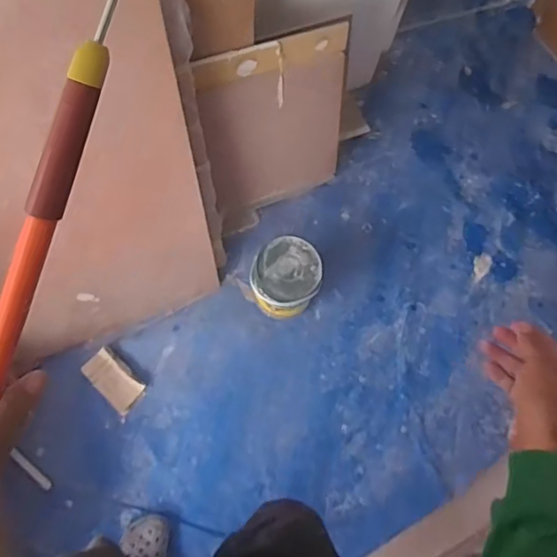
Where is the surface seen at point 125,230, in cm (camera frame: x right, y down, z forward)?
(-35.2, -12.2, 126.0)

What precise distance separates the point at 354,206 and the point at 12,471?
1071mm

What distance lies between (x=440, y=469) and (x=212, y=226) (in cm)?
80.8

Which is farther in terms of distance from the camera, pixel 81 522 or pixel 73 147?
pixel 81 522

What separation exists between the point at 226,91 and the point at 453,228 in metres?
0.820

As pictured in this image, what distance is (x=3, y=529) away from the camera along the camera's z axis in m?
1.288

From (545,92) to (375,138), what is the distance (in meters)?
0.642

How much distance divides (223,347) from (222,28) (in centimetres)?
81.5

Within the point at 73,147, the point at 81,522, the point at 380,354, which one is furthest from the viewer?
the point at 380,354

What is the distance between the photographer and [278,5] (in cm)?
123.1

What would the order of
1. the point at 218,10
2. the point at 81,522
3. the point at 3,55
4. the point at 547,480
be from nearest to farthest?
the point at 547,480 < the point at 3,55 < the point at 218,10 < the point at 81,522

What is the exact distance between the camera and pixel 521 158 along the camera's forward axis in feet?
5.669

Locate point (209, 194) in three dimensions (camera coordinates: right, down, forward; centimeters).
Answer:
(-16.9, -21.7, 133.1)

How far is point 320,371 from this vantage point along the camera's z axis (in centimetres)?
149.1

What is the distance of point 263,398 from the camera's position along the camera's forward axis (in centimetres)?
147.0

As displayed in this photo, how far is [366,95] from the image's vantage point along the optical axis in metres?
1.806

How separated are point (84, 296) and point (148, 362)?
0.808 feet

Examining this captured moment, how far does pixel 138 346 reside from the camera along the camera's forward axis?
1453 mm

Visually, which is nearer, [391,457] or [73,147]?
[73,147]

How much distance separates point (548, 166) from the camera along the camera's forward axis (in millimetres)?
1713

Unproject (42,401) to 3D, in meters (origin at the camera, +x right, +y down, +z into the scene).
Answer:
(-0.553, 0.268, 1.374)

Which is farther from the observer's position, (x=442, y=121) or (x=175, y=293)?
(x=442, y=121)

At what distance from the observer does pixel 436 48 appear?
178.2 centimetres
